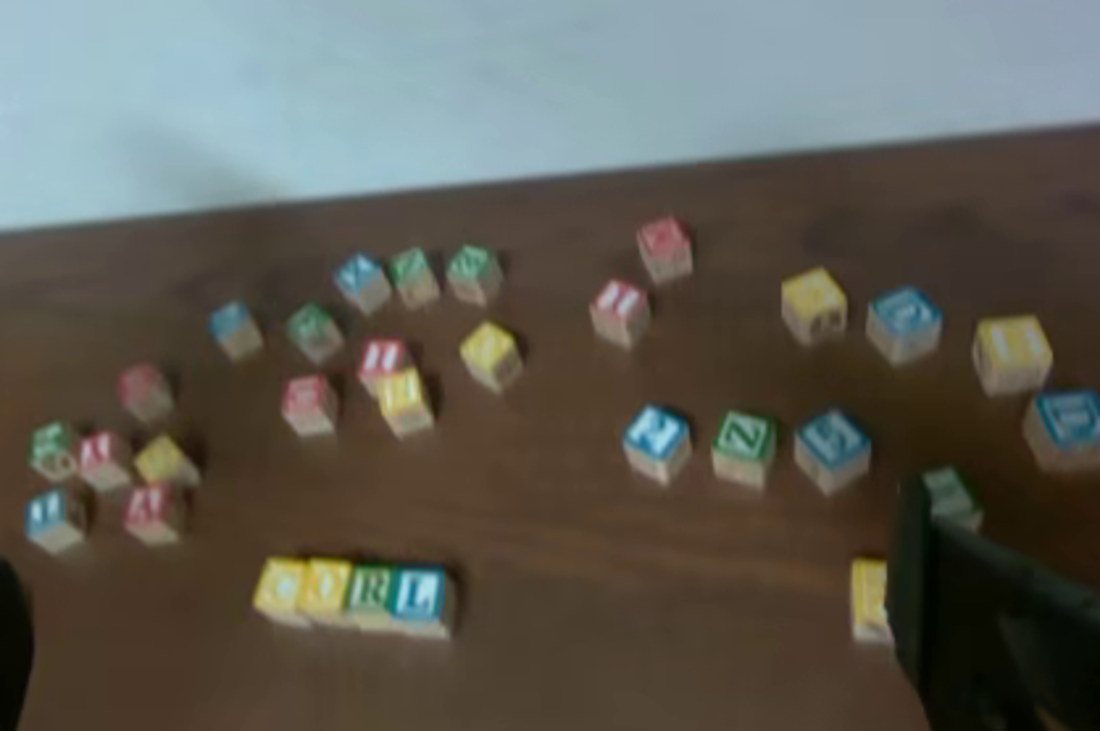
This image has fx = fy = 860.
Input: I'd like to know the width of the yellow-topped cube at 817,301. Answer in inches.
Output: ~1.5 inches
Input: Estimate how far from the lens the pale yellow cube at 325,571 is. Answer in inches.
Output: ~20.9 inches
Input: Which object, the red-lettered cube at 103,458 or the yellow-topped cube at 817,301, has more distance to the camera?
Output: the red-lettered cube
